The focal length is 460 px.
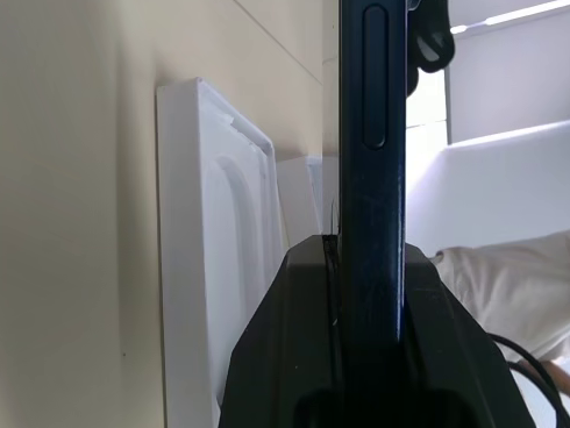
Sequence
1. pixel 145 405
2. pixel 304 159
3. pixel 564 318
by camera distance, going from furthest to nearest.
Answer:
pixel 564 318, pixel 304 159, pixel 145 405

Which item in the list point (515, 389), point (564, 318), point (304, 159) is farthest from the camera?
point (564, 318)

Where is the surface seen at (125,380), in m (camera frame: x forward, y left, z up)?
(0.161, 0.055, -0.058)

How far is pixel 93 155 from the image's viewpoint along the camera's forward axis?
0.17m

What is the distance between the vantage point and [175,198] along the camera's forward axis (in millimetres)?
203

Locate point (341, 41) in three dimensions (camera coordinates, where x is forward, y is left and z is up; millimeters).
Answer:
(63, -8, 24)

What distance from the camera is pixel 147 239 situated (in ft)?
0.61

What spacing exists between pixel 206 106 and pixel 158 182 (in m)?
0.06

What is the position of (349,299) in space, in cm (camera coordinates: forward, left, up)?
(6.2, -0.9, -1.2)

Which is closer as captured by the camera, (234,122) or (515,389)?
(515,389)

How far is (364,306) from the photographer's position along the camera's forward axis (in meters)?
0.06

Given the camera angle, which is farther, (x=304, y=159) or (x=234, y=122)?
(x=304, y=159)

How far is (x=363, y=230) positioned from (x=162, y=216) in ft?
0.49

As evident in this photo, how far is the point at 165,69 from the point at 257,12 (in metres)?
0.18

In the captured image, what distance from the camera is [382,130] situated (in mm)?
62

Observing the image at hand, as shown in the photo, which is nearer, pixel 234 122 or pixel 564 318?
pixel 234 122

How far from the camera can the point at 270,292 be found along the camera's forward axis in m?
0.08

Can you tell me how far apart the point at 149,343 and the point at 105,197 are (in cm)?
5.7

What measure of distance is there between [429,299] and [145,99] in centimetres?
17.0

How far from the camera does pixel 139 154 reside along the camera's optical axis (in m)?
0.19

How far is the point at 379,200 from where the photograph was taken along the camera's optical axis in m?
0.06

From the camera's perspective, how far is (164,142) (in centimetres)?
20.7
